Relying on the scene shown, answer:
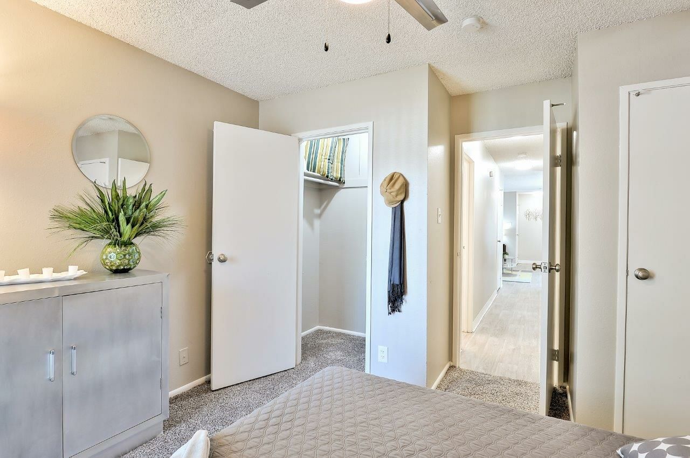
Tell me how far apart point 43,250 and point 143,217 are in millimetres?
504

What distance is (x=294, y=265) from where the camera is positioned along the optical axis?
10.6 feet

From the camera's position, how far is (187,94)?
274 cm

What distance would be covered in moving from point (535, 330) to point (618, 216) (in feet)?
9.33

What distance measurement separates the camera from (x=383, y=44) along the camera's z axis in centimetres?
233

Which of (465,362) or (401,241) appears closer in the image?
(401,241)

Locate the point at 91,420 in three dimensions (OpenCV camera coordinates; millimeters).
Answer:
(-1232, 931, 1769)

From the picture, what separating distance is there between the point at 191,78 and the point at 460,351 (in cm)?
320

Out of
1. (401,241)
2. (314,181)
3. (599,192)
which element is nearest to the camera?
(599,192)

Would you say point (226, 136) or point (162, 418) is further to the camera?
point (226, 136)

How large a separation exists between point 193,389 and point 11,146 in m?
1.93

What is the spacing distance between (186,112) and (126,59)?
19.4 inches

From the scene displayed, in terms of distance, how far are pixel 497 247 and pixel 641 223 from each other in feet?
17.4

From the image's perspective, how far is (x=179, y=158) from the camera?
2684 millimetres

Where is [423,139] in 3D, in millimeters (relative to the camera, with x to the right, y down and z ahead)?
(567, -645, 2633)

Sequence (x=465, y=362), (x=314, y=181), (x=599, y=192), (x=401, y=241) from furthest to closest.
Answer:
(x=314, y=181) → (x=465, y=362) → (x=401, y=241) → (x=599, y=192)

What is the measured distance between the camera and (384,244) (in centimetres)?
279

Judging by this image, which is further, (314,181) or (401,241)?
(314,181)

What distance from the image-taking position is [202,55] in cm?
249

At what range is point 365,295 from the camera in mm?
4184

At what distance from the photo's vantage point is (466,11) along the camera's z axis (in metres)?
1.98

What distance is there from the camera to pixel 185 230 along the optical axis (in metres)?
2.73

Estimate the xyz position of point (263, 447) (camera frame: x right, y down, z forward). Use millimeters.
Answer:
(-244, 658, 1096)
